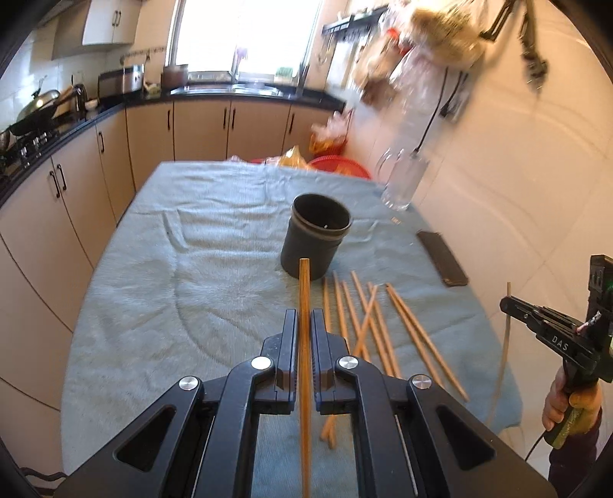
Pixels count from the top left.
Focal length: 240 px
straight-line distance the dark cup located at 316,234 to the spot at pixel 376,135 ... 94.9 cm
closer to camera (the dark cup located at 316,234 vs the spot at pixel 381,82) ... the dark cup located at 316,234
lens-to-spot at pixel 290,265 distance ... 33.5 cm
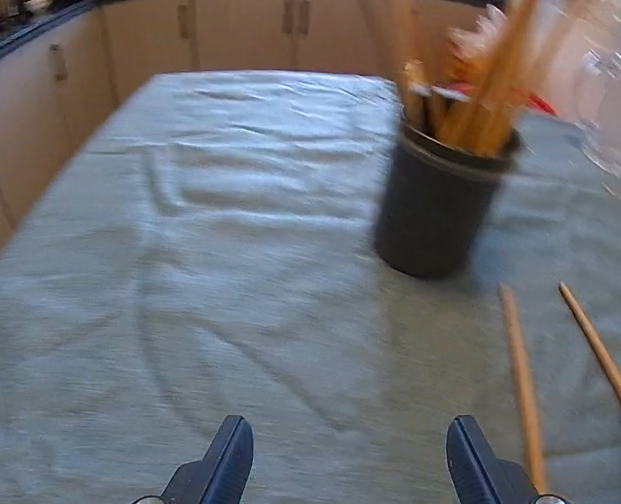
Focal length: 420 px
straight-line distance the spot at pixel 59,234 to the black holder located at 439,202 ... 28.3 cm
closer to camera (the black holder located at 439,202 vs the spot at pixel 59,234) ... the black holder located at 439,202
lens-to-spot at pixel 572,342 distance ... 24.0 cm
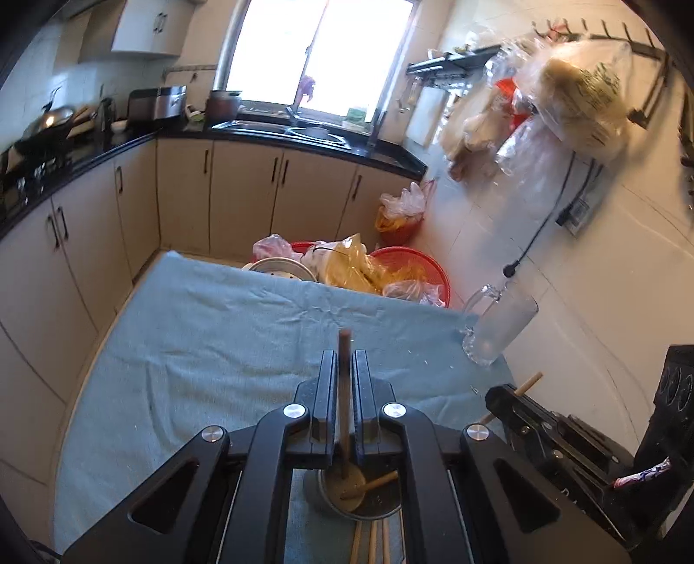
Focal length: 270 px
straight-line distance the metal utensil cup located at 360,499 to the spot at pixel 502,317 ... 36.9 cm
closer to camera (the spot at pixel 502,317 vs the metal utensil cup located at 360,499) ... the metal utensil cup located at 360,499
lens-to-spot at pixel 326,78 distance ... 136.8 cm
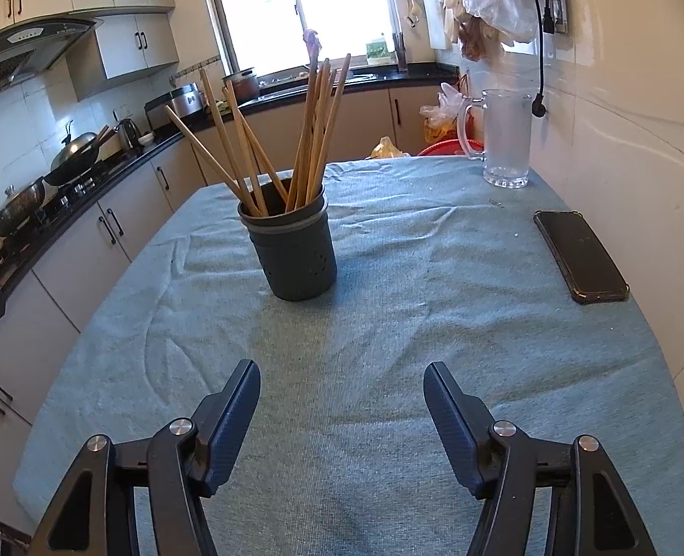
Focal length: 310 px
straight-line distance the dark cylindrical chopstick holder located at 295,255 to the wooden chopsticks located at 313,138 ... 11.3 cm
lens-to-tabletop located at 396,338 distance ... 25.8 cm
